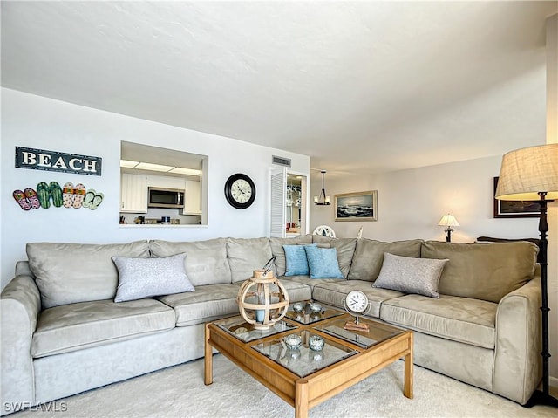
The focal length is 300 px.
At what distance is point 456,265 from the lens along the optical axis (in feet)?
8.87

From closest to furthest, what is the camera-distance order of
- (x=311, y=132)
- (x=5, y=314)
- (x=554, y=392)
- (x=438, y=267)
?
(x=5, y=314), (x=554, y=392), (x=438, y=267), (x=311, y=132)

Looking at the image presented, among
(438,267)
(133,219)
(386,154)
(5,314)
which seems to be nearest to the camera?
(5,314)

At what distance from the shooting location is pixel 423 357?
227 cm

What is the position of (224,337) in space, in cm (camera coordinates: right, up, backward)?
(-34, -80, -186)

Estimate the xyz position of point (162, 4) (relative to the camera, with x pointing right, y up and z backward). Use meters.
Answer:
(-0.66, 1.16, -1.70)

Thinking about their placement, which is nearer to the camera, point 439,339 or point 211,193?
point 439,339

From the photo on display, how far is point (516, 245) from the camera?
2.48 meters

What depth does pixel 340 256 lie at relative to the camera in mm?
3693

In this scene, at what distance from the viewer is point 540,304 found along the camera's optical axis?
1989 millimetres

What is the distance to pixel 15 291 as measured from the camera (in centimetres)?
184

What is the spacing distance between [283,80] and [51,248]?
2.35 metres

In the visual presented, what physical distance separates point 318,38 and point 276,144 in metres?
2.74

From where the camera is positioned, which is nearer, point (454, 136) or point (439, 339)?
point (439, 339)

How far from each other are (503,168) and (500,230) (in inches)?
163

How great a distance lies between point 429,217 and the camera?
625 centimetres

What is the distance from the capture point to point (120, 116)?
3.47 m

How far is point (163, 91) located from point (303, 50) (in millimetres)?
1447

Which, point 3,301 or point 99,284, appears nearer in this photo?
point 3,301

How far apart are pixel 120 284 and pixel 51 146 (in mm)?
1726

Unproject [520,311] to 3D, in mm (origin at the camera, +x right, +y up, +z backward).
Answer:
(1494, -630, -1851)

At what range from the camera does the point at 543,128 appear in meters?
3.74

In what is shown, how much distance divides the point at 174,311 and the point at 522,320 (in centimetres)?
235
